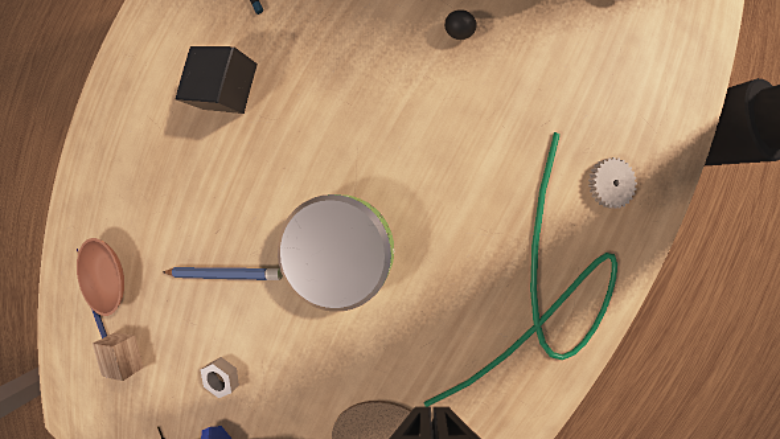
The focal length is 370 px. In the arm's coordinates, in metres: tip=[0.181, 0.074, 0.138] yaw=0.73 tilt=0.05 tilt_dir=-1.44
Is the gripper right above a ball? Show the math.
Ball: pixel (460, 24)
Going straight down, the gripper lands at: (429, 288)
Gap right in the image: about 0.020 m
Gap up in the image: about 0.204 m
Image right, in the arm's axes = (cos(yaw), sin(yaw)) = (cos(0.73), sin(0.73)) = (0.745, 0.667)
Image up, in the arm's axes = (-sin(yaw), cos(yaw)) = (-0.667, 0.745)
Move = gap right * image right + gap up * image up = 0.020 * (0.745, 0.667) + 0.204 * (-0.667, 0.745) = (-0.121, 0.165) m
Target = tip + move = (0.181, 0.074) + (-0.121, 0.165) = (0.060, 0.239) m
Distance to move = sqrt((-0.121)^2 + 0.165^2) = 0.205 m
Lined up (within 0.02 m)? 0.205 >= 0.02, so no
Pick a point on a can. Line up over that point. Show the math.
Can: pixel (335, 251)
Going straight down, the gripper lands at: (429, 288)
Gap right in the image: about -0.067 m
Gap up in the image: about 0.033 m
Image right, in the arm's axes = (cos(yaw), sin(yaw)) = (cos(0.73), sin(0.73)) = (0.745, 0.667)
Image up, in the arm's axes = (-sin(yaw), cos(yaw)) = (-0.667, 0.745)
Move = gap right * image right + gap up * image up = -0.067 * (0.745, 0.667) + 0.033 * (-0.667, 0.745) = (-0.072, -0.020) m
Target = tip + move = (0.181, 0.074) + (-0.072, -0.020) = (0.109, 0.054) m
Distance to move = sqrt((-0.072)^2 + (-0.020)^2) = 0.075 m
Lined up before moving (within 0.02 m)? 0.075 >= 0.02, so no
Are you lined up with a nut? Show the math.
Nut: pixel (216, 382)
Going straight down, the gripper lands at: (429, 288)
Gap right in the image: about -0.203 m
Gap up in the image: about -0.102 m
Image right, in the arm's axes = (cos(yaw), sin(yaw)) = (cos(0.73), sin(0.73)) = (0.745, 0.667)
Image up, in the arm's axes = (-sin(yaw), cos(yaw)) = (-0.667, 0.745)
Move = gap right * image right + gap up * image up = -0.203 * (0.745, 0.667) + (-0.102) * (-0.667, 0.745) = (-0.083, -0.211) m
Target = tip + move = (0.181, 0.074) + (-0.083, -0.211) = (0.098, -0.137) m
Distance to move = sqrt((-0.083)^2 + (-0.211)^2) = 0.227 m
Lined up (within 0.02 m)? 0.227 >= 0.02, so no
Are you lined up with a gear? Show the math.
Gear: pixel (612, 183)
Going straight down, the gripper lands at: (429, 288)
Gap right in the image: about 0.146 m
Gap up in the image: about 0.088 m
Image right, in the arm's axes = (cos(yaw), sin(yaw)) = (cos(0.73), sin(0.73)) = (0.745, 0.667)
Image up, in the arm's axes = (-sin(yaw), cos(yaw)) = (-0.667, 0.745)
Move = gap right * image right + gap up * image up = 0.146 * (0.745, 0.667) + 0.088 * (-0.667, 0.745) = (0.050, 0.163) m
Target = tip + move = (0.181, 0.074) + (0.050, 0.163) = (0.231, 0.237) m
Distance to move = sqrt(0.050^2 + 0.163^2) = 0.170 m
Lined up (within 0.02 m)? 0.170 >= 0.02, so no
